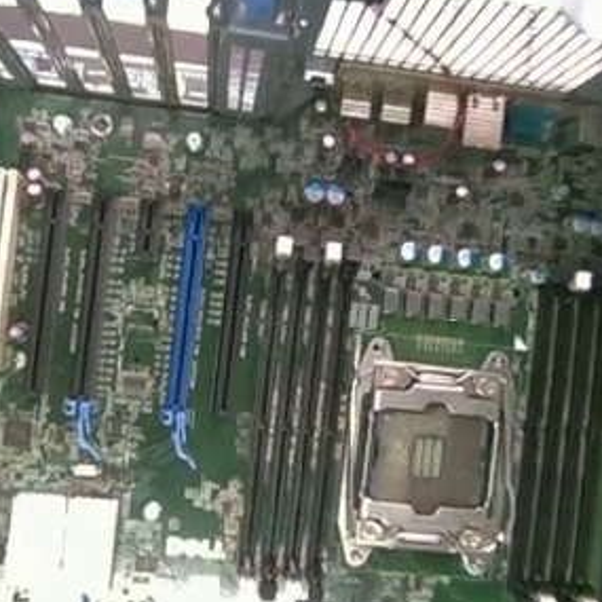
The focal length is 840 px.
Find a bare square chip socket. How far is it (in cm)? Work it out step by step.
Location: (427, 427)
Edges: (420, 550), (439, 365)
Size in the image = sqrt((439 - 420)**2 + (550 - 365)**2) = 186 px
Actual size ~ 8.4 cm
Depth = focal length * actual size / size in the image = 840 * 8.4 / 186 = 37.9 cm
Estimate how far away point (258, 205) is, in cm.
37.5
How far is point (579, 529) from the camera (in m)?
0.386
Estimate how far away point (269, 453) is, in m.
0.372
